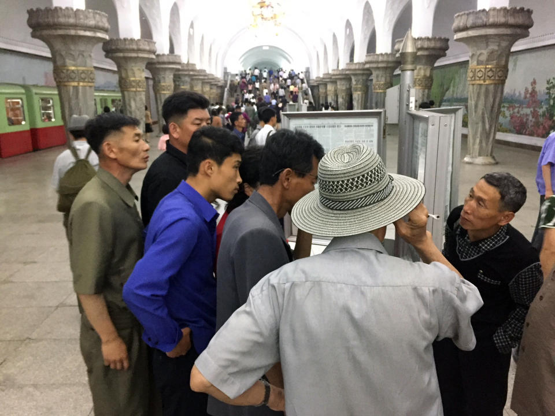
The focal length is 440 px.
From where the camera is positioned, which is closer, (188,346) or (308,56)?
(188,346)

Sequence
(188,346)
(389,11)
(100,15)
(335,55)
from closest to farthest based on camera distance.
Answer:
(188,346) → (100,15) → (389,11) → (335,55)

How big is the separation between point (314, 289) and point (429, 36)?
13.5 meters

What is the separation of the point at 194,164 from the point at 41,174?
1030 cm

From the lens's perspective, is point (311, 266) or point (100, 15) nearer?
point (311, 266)

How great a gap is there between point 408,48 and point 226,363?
2.17 m

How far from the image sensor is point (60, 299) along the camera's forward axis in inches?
159

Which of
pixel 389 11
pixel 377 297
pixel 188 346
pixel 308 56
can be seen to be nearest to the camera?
pixel 377 297

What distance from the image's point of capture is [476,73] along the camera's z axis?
9914 mm

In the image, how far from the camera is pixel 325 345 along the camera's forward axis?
3.45 ft

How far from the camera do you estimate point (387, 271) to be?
105 cm

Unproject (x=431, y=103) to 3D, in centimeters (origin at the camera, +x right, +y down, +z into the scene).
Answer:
(305, -208, 866)

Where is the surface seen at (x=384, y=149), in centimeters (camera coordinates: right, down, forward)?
(67, -36, 271)

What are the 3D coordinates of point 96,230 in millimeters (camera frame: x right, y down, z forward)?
(-714, 90, 1729)

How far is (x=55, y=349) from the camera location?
3.21 m

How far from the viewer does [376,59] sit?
17.1 m

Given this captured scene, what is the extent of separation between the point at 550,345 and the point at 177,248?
134 centimetres

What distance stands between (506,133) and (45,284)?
1567cm

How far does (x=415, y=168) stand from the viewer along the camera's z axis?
210 cm

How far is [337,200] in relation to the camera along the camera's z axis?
1.13 metres

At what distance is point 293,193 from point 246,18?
128 feet

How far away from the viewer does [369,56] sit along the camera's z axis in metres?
17.3

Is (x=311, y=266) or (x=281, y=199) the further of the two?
(x=281, y=199)
